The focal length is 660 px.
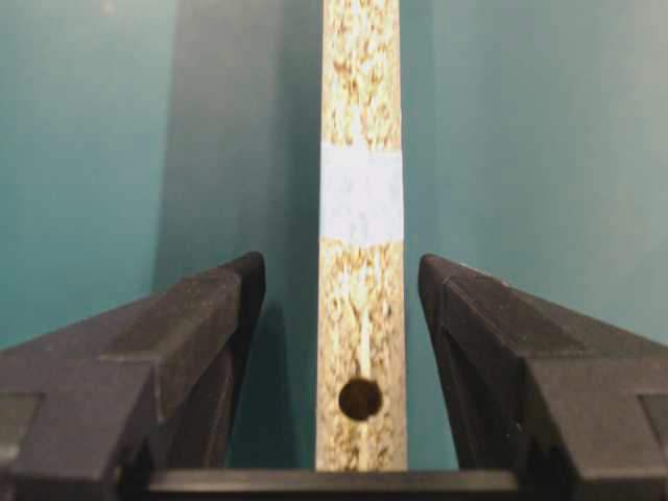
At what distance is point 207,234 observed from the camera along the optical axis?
0.16 metres

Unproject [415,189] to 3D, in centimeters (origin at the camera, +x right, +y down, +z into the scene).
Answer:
(2.4, -1.4, 16.6)

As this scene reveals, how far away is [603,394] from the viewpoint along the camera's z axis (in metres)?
0.07

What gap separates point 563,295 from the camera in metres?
0.16

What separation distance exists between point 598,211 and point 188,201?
0.335 feet

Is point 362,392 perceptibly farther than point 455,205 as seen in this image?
No

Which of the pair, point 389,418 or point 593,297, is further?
point 593,297

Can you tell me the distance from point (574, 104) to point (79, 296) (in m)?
0.13

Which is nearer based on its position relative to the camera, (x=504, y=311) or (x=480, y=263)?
(x=504, y=311)

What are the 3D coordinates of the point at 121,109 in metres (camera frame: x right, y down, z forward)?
(-0.051, -0.035, 0.170)

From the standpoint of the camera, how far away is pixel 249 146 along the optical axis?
0.17 meters

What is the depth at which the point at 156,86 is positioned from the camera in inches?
6.75

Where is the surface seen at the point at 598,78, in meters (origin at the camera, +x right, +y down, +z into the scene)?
(0.073, -0.044, 0.175)

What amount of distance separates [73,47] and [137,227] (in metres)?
0.05

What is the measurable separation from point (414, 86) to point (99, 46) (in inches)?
3.28

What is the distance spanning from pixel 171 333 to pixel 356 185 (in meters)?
0.04

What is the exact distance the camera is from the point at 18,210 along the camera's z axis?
16.2cm

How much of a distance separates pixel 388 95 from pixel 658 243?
0.09 meters

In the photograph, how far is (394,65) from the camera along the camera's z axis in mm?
125

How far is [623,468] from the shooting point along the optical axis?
0.06 meters

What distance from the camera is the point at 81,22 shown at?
0.576 feet
